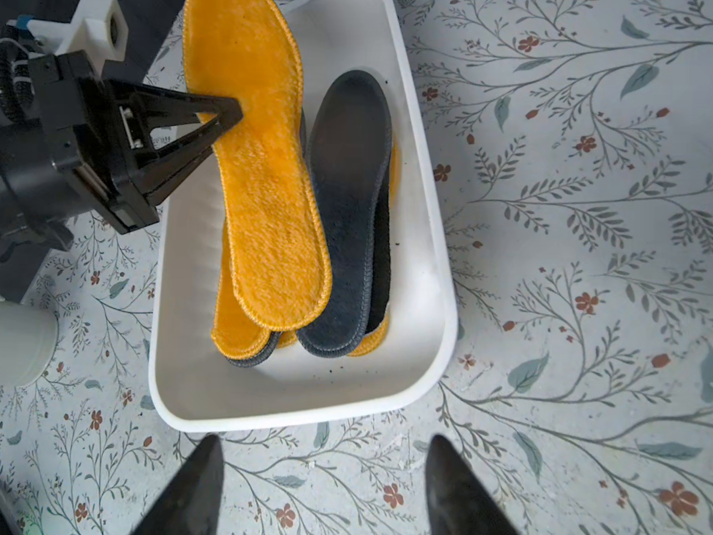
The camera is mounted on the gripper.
(1) Would a 30 centimetres advance of the TCP along its approach vector fall short of the orange-yellow insole at (262, 154)?
Solution: no
(2) how far to strafe and how far to raise or lower to aim at the orange-yellow insole at (262, 154)
Round it. Write numbers in words.
Solution: left: five centimetres, up: one centimetre
